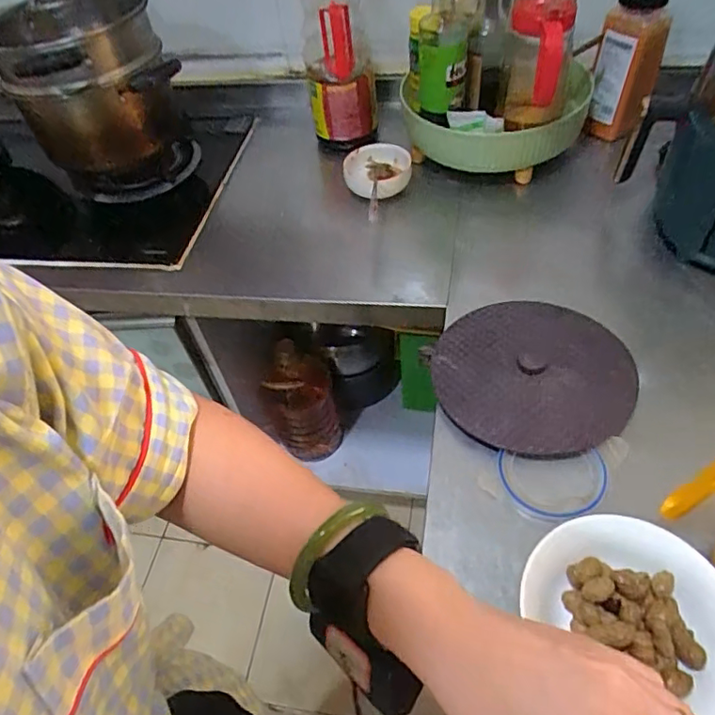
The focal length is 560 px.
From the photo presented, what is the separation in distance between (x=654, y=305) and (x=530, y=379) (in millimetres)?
286

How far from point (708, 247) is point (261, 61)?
85.9cm

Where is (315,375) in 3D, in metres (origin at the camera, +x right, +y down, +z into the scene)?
(-0.089, 0.039, 1.193)

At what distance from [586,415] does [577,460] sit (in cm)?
5.3

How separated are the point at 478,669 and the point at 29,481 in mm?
209

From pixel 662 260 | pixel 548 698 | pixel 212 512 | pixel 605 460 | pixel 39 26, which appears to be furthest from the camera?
pixel 39 26

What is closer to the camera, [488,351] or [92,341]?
[92,341]

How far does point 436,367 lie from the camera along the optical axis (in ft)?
2.06

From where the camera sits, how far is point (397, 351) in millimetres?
1339

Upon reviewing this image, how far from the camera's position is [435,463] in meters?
0.56

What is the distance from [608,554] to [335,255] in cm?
76.4

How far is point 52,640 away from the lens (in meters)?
0.20

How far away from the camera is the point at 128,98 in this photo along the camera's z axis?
81.7 centimetres

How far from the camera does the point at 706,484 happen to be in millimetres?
416

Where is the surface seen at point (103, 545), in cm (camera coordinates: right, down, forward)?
(-11.8, 8.7, 25.9)

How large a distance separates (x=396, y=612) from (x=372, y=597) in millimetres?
13

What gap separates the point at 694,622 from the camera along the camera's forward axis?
1.382 feet

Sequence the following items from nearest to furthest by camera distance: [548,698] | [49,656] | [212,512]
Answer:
1. [49,656]
2. [548,698]
3. [212,512]

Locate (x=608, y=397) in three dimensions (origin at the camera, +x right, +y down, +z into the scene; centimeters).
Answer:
(25.3, 4.0, 56.3)

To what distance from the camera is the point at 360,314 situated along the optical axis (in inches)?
29.36

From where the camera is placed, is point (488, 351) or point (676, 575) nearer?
point (676, 575)

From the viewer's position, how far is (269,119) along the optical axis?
112.5 centimetres

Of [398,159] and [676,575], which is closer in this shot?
[676,575]
